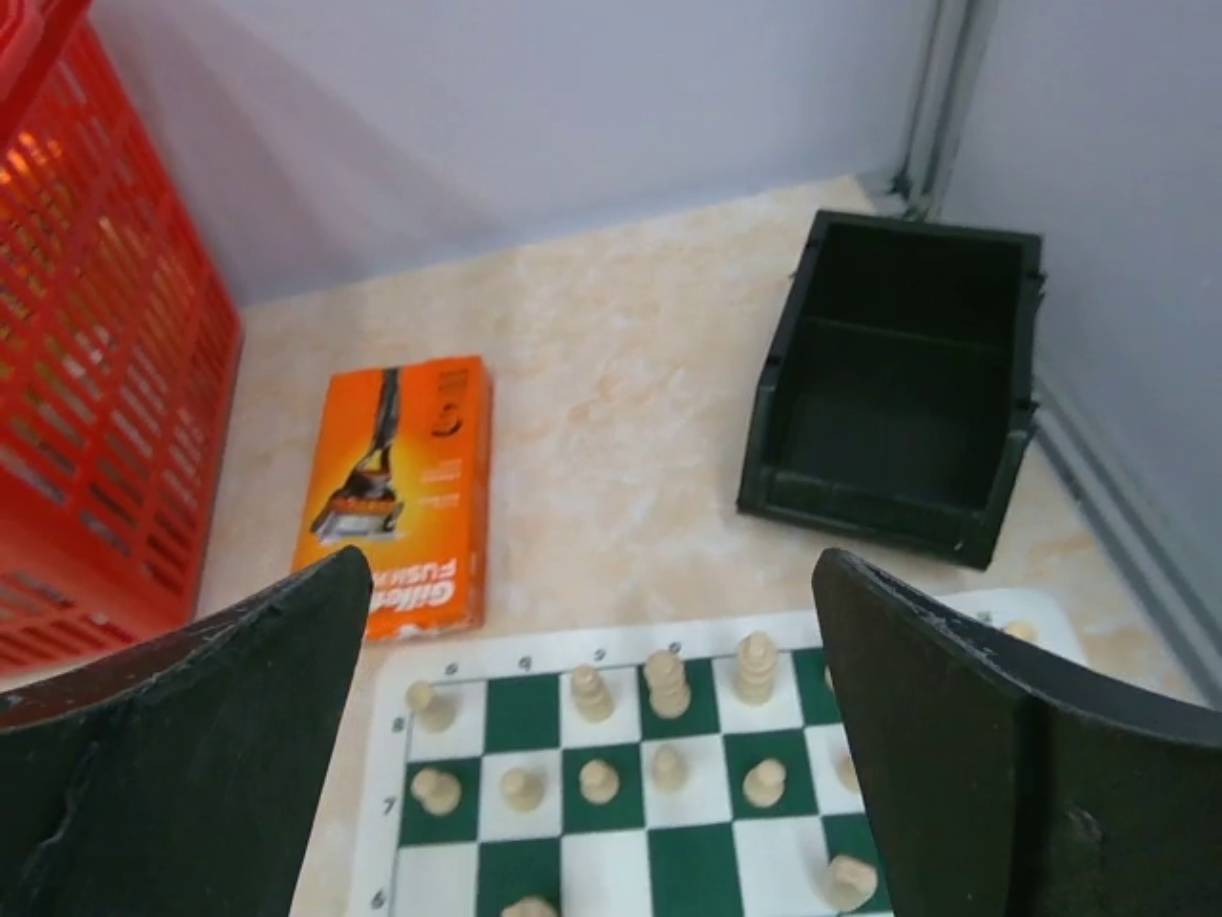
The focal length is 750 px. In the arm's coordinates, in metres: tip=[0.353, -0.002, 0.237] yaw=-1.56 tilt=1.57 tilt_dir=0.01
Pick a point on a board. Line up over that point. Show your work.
Board: at (707, 870)
Spot straight below the gripper: (670, 838)
Offset right in the picture ≈ 0.015 m
Offset up in the picture ≈ -0.012 m
Picture right, in the arm's axes = (cos(yaw), sin(yaw)) = (cos(-1.56), sin(-1.56)) = (0.011, -1.000)
Picture up, in the arm's axes = (-sin(yaw), cos(yaw)) = (1.000, 0.011)
Move = offset right · picture right + offset up · picture up = 0.015 · (0.011, -1.000) + (-0.012) · (1.000, 0.011) = (-0.012, -0.015) m
New position = tip + move = (0.353, -0.002) + (-0.012, -0.015) = (0.341, -0.017) m
Distance to move = √((-0.012)² + (-0.015)²) = 0.019 m
Lined up already (within 0.02 m)? 0.019 < 0.02, so yes
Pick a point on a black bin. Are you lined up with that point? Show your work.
Black bin: at (898, 383)
Spot straight below the gripper: (670, 838)
Offset right in the picture ≈ 0.149 m
Offset up in the picture ≈ 0.235 m
Picture right, in the arm's axes = (cos(yaw), sin(yaw)) = (cos(-1.56), sin(-1.56)) = (0.011, -1.000)
Picture up, in the arm's axes = (-sin(yaw), cos(yaw)) = (1.000, 0.011)
Move = offset right · picture right + offset up · picture up = 0.149 · (0.011, -1.000) + 0.235 · (1.000, 0.011) = (0.237, -0.146) m
New position = tip + move = (0.353, -0.002) + (0.237, -0.146) = (0.590, -0.148) m
Distance to move = √(0.237² + (-0.146)²) = 0.278 m
Lined up (within 0.02 m)? 0.278 ≥ 0.02, so no
